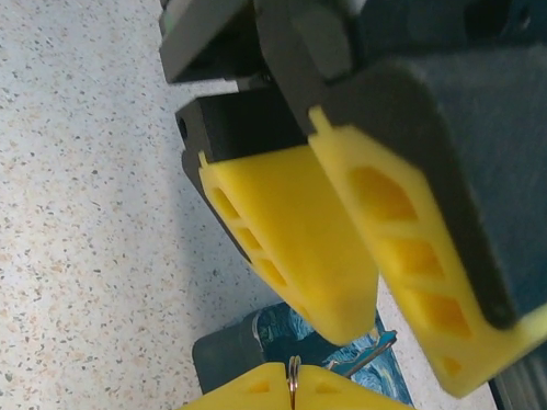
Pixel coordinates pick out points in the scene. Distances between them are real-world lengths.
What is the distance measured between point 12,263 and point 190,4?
22.3 centimetres

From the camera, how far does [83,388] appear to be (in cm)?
24.2

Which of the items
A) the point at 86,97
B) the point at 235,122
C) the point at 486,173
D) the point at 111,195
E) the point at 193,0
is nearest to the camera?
the point at 486,173

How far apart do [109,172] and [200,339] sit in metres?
0.137

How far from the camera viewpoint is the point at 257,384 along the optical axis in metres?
0.080

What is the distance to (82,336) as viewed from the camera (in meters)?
0.254

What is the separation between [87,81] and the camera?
0.337 metres

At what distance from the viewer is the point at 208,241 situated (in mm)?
350

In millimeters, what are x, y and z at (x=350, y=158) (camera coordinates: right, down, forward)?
(11, -6, 60)

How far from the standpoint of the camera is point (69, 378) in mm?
239

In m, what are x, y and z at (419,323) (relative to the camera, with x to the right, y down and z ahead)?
(0.025, 0.021, 0.072)

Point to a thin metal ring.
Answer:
(294, 369)

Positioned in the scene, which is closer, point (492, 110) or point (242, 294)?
point (492, 110)

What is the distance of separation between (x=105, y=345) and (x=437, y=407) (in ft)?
1.246

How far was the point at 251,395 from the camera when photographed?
0.075 metres

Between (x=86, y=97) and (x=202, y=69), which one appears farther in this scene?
(x=86, y=97)

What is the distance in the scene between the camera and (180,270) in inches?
12.58

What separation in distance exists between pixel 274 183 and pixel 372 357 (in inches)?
8.98
